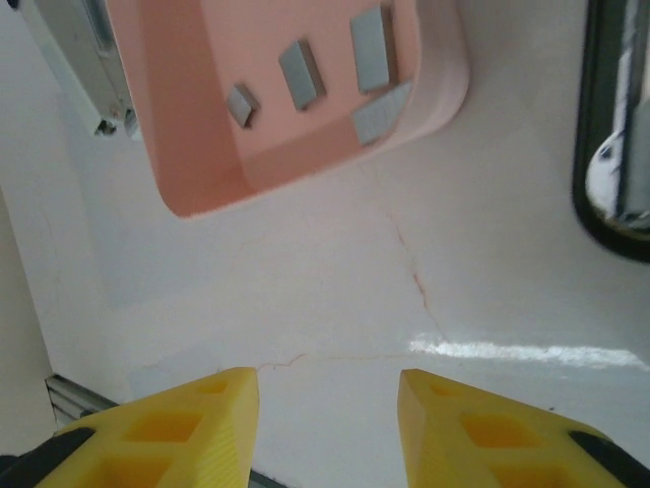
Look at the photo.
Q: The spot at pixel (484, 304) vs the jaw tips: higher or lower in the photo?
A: The spot at pixel (484, 304) is higher in the photo.
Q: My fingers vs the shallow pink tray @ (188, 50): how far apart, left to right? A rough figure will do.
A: Close to 7cm to the left.
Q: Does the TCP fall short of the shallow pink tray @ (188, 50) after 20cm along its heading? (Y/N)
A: N
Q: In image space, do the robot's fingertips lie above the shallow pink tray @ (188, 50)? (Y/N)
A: N.
